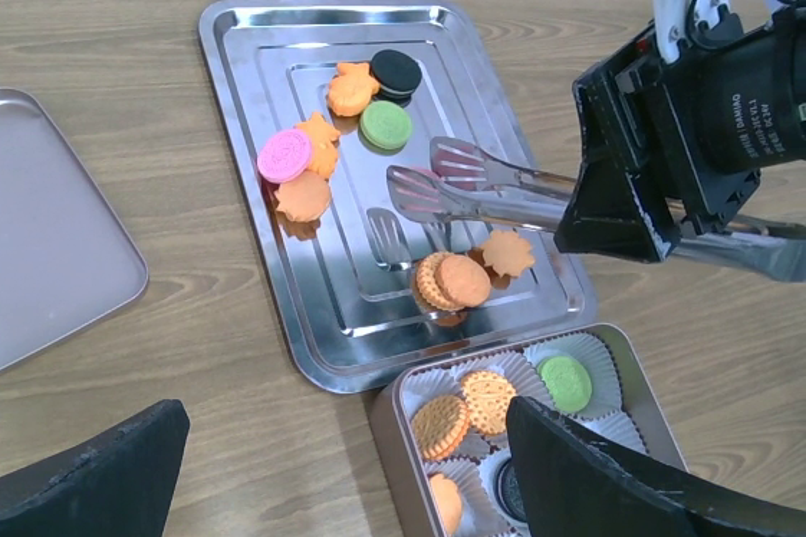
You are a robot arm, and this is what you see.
Which half of the picture (left or right) would you mask so that the green cookie @ (568,381) disappears?
right
After swapping the positions of the orange flower cookie @ (322,132) and the round orange cookie @ (487,391) in an editor, which side of the round orange cookie @ (487,391) is the orange flower cookie @ (322,132) on, left or right?
right
Starting a slow downward pan at the top of the picture, which would a viewer see before the other: the orange flower cookie @ (322,132) or the green cookie @ (568,381)?
the orange flower cookie
When the wrist drifts left in the image from above the orange flower cookie @ (322,132), is it going away from or toward the green cookie @ (568,381)?
away from
